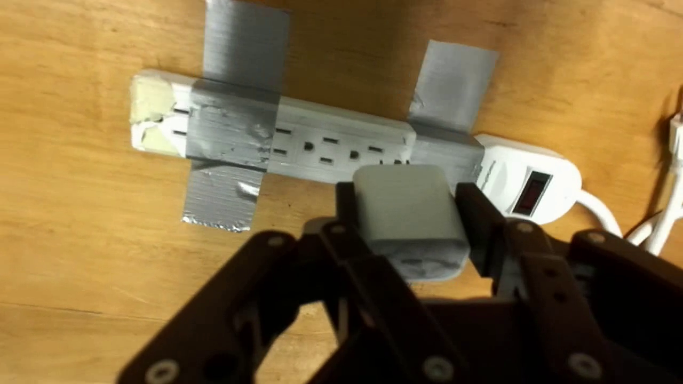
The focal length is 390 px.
<question>Does the point at column 328, row 43 fall at a range of less than 10 cm from the camera? Return a boolean.</question>
<answer>False</answer>
<question>Could you estimate how far the point at column 144, row 126 is from the camera in centimetres? Number only.</question>
<answer>22.0</answer>
<question>From the camera's point of view, is the point at column 235, row 297 or the point at column 105, row 181 farther away?</question>
<answer>point at column 105, row 181</answer>
